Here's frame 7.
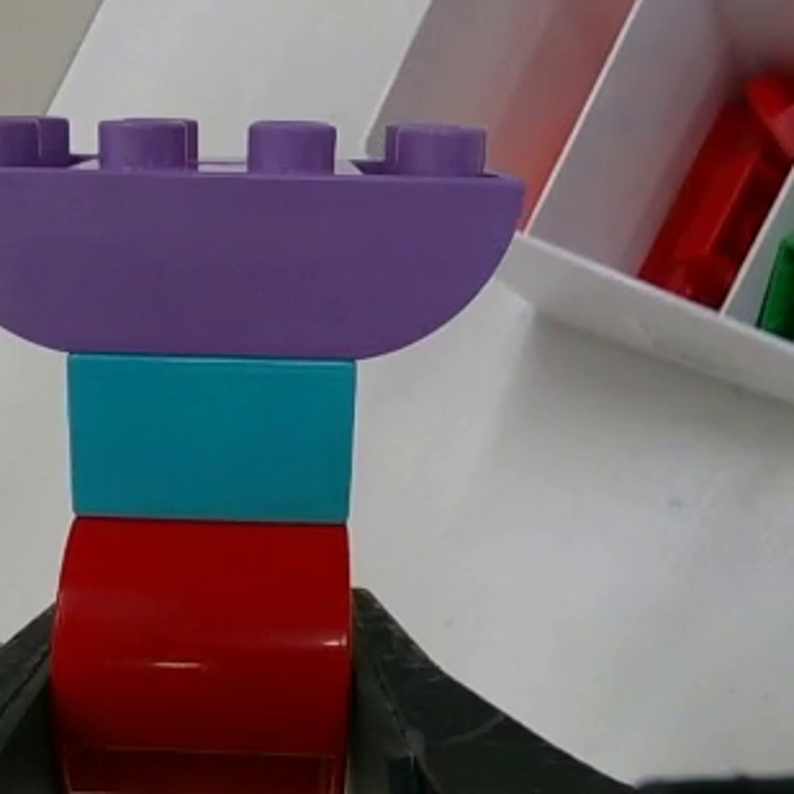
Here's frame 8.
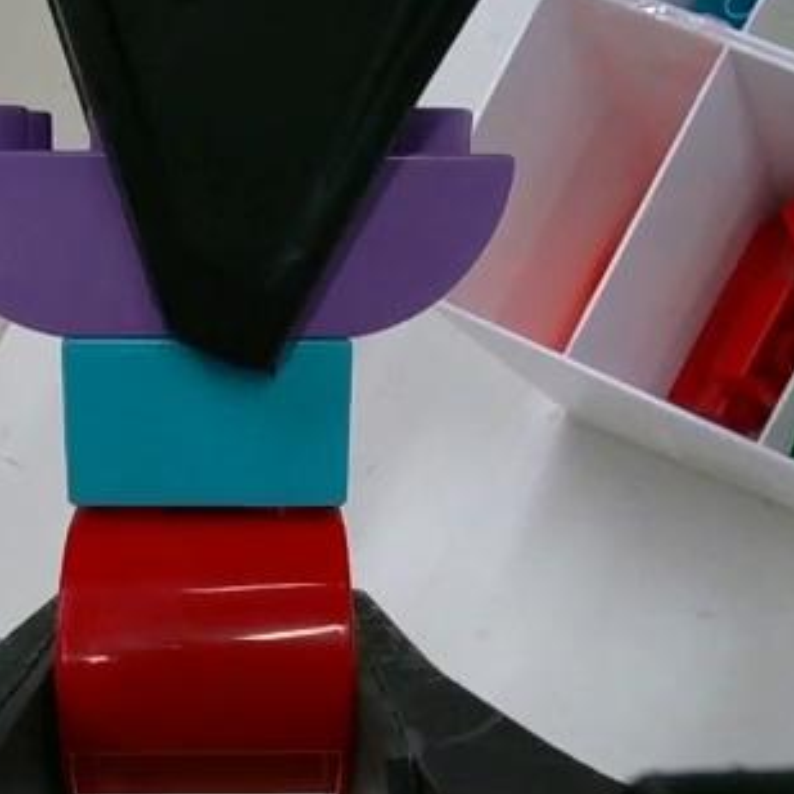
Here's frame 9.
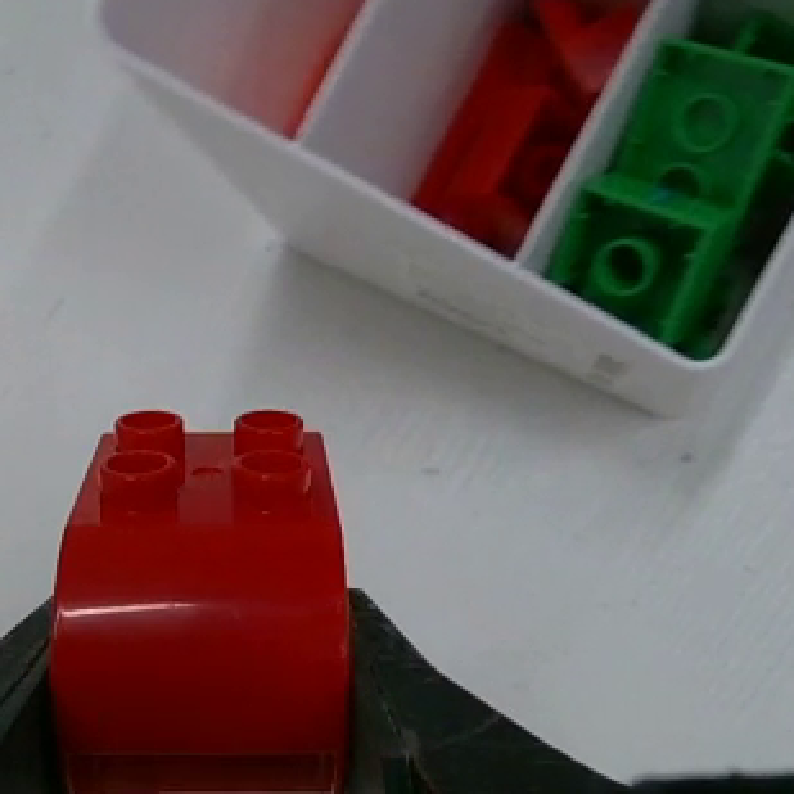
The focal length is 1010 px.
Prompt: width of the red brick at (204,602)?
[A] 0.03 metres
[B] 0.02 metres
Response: [A] 0.03 metres

